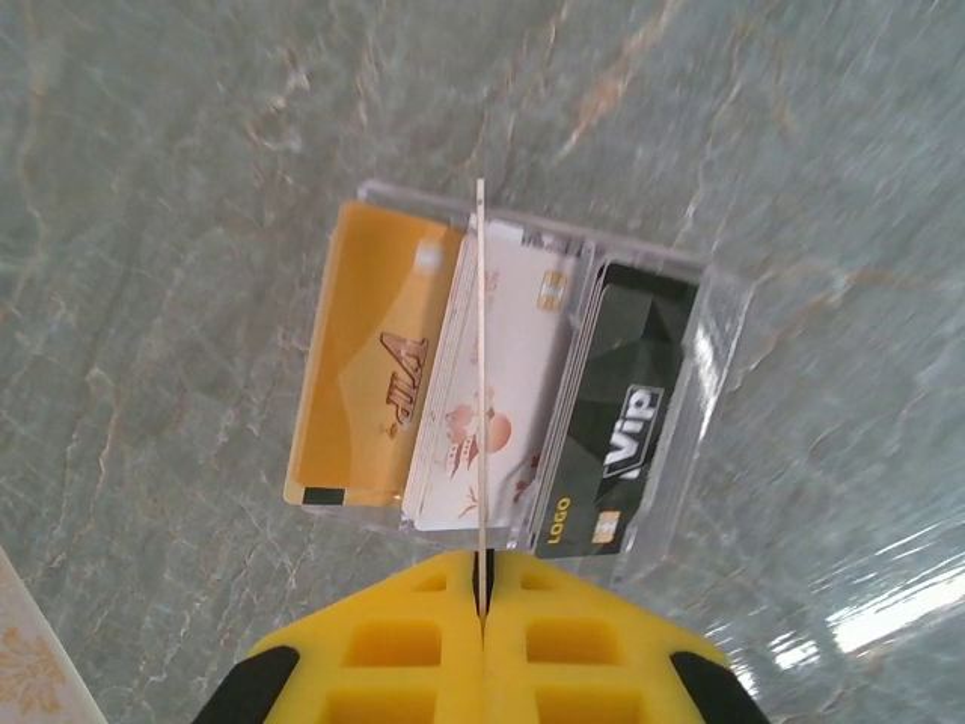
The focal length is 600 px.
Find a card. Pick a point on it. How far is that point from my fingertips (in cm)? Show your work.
Where the fingertips would meet: at (482, 583), depth ≈ 9.4 cm
Card: at (628, 370), depth ≈ 17.8 cm
Forward = object depth − fingertip depth = 17.8 − 9.4 = 8.4 cm
Right of the fingertips ≈ 4.5 cm
Down from the fingertips ≈ -3.3 cm
Straight-line distance = √(forward² + right² + down²) = √(8.4² + 4.5² + (-3.3)²) = 10.1 cm
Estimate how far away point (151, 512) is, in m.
0.289
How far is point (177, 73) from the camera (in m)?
0.262
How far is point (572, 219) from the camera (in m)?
0.214
